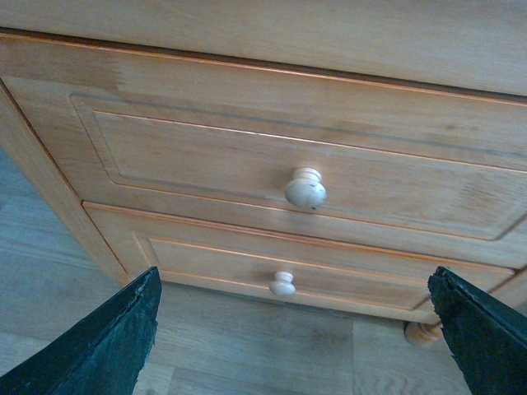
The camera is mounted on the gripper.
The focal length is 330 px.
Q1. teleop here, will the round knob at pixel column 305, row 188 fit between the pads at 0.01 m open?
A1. nope

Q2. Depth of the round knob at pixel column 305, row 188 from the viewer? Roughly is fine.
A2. about 19 cm

